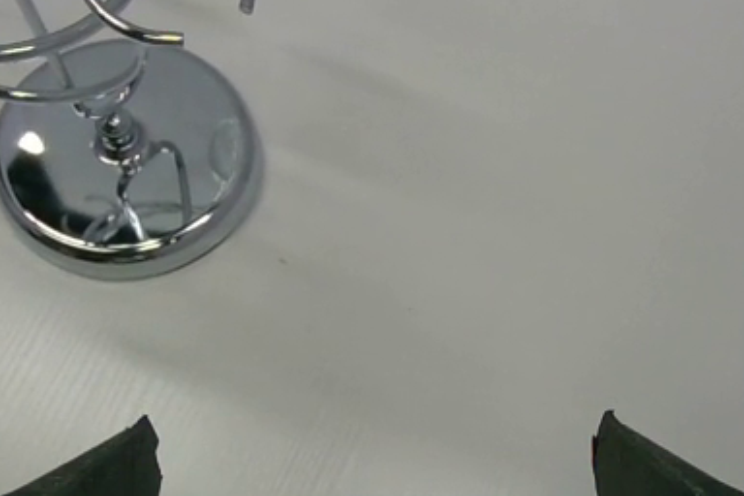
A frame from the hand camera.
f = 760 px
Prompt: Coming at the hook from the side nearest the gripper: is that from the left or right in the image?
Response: Right

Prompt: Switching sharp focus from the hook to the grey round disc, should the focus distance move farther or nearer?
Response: Farther

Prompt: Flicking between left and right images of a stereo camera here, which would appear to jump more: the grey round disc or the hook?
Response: The hook

